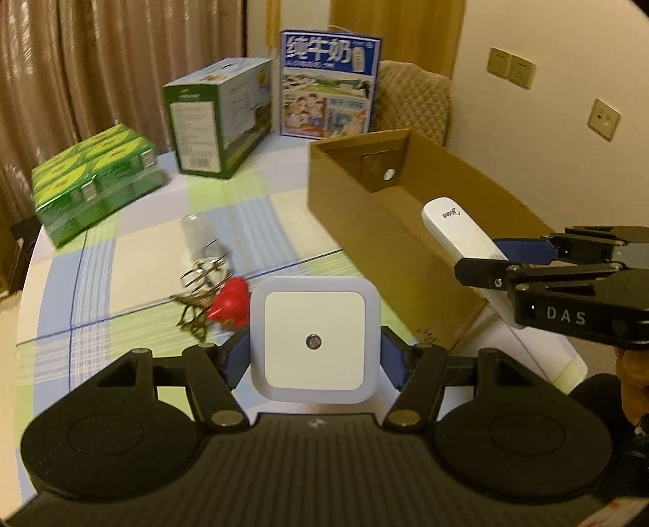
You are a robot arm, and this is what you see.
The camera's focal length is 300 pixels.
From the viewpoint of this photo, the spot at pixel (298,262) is 445mm away.
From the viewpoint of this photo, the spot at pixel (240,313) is 344mm away.
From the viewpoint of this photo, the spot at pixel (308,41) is 550mm away.
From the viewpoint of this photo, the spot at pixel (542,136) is 660mm away.
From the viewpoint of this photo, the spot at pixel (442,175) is 490mm away.
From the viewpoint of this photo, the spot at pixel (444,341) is 308mm away.
